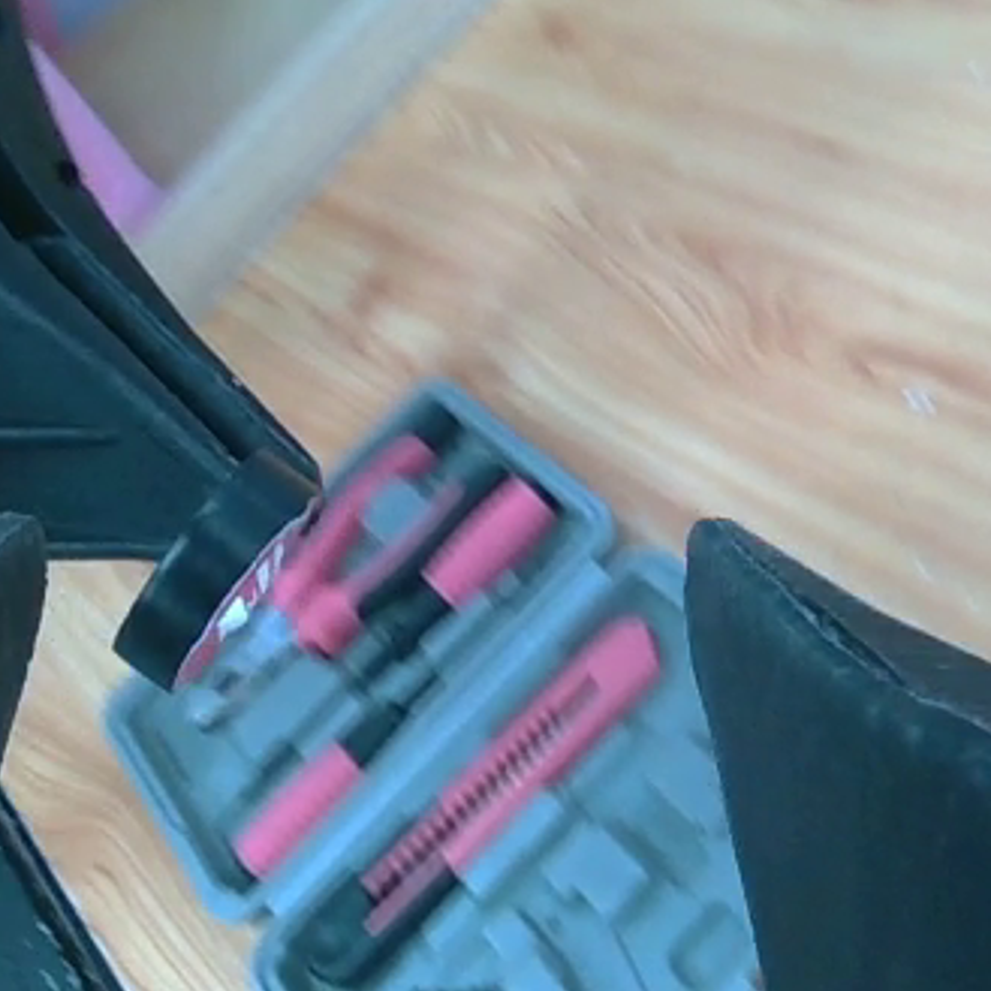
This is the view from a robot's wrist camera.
The tool case at (495, 896) sits 379 mm from the camera.
The TCP must translate sideways to align with the tool case at (495, 896), by 34 mm to the right.
